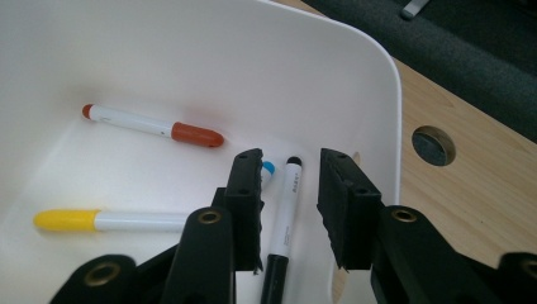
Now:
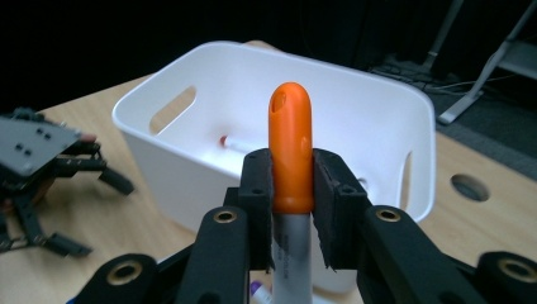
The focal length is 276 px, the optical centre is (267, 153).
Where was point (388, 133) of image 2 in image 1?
[331, 104]
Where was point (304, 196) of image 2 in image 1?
moved
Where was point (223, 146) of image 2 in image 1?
[90, 119]
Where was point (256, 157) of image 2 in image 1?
on the gripper
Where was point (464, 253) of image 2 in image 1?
hidden
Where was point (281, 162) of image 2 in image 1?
moved
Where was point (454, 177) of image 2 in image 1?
[414, 132]
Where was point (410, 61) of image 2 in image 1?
out of view
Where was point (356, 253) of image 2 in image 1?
on the gripper
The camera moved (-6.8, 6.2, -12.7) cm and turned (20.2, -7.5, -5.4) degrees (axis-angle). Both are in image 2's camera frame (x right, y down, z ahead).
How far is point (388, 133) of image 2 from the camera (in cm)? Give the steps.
Same point in image 1: (331, 104)
Lens distortion: small
Corrected for the turn = (331, 104) rotated by (-20.2, 7.5, 5.4) degrees = (371, 211)
Shift in y = 211 - 133 = 78 px
Pixels from centre = 211 - 153 = 58 px
Depth = (focal length * move down - pixels from centre * move ahead) / shift = (276 * 6.2 - 58 * (-12.7)) / 78 = (1711.2 - (-736.6)) / 78 = 2447.8 / 78 = 31.4 cm
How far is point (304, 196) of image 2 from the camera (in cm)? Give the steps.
Same point in image 1: it moved, so can't triangulate
Estimated depth ~ 9.8 cm
